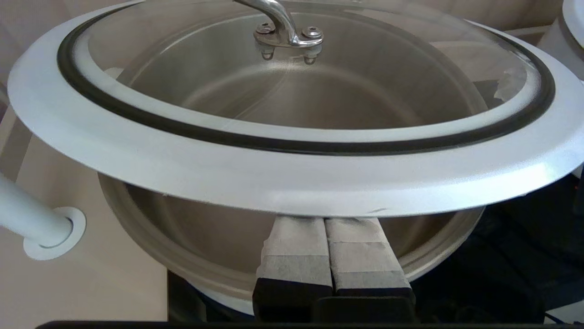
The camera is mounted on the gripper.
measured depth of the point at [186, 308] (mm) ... 283
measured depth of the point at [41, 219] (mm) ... 278
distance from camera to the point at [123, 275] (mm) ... 290
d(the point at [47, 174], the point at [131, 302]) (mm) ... 202
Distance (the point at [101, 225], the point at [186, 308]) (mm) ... 133
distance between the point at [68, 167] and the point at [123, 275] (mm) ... 167
